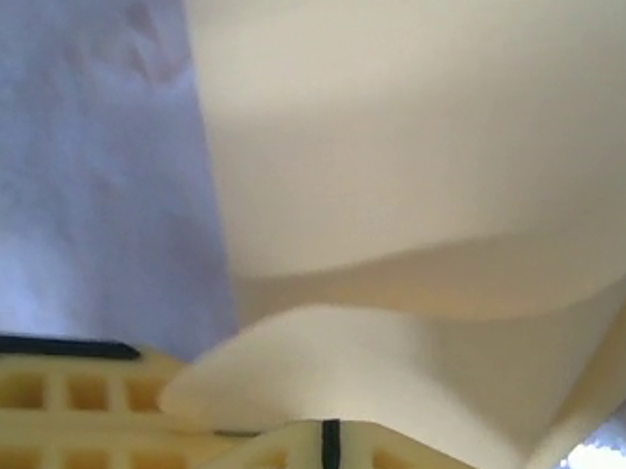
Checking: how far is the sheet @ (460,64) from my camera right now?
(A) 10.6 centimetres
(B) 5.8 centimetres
A
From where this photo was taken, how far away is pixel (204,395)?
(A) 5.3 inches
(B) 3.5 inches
A
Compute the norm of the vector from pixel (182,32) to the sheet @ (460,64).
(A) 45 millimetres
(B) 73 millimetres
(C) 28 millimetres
B
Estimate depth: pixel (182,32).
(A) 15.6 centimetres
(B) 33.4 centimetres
A
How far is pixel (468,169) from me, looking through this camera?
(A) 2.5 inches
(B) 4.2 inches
B
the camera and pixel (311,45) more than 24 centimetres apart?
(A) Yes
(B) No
B
